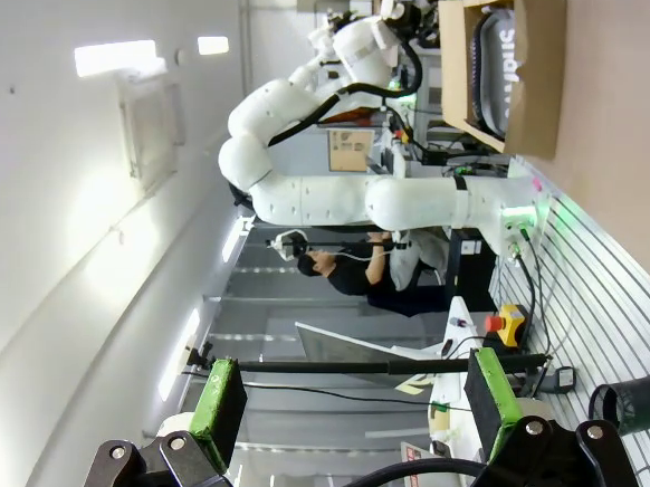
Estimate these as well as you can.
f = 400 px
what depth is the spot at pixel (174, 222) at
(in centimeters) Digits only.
319.7
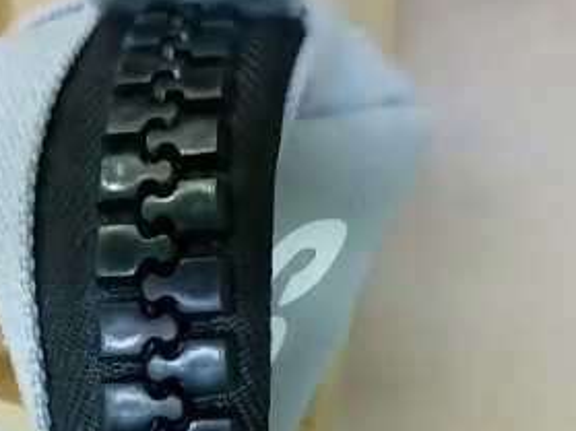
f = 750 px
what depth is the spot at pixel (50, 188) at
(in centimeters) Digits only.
7.3
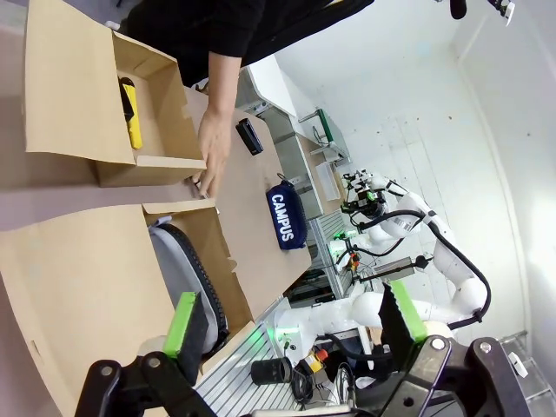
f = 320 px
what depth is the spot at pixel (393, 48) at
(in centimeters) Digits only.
279.8
